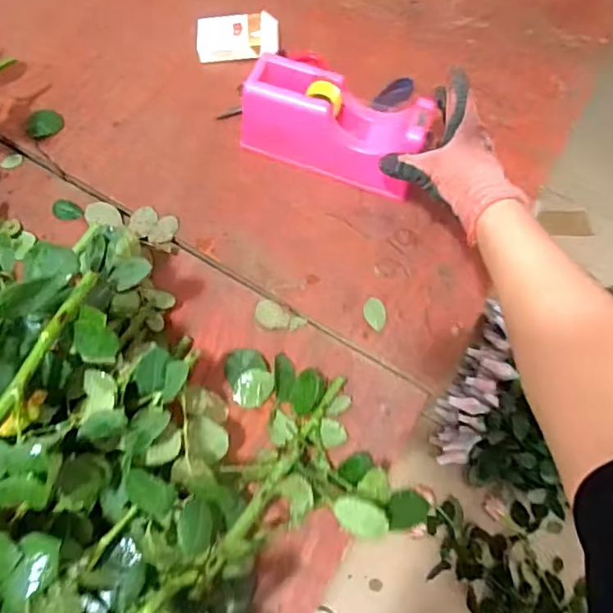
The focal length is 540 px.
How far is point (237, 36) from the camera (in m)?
0.680
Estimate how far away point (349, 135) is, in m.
0.560
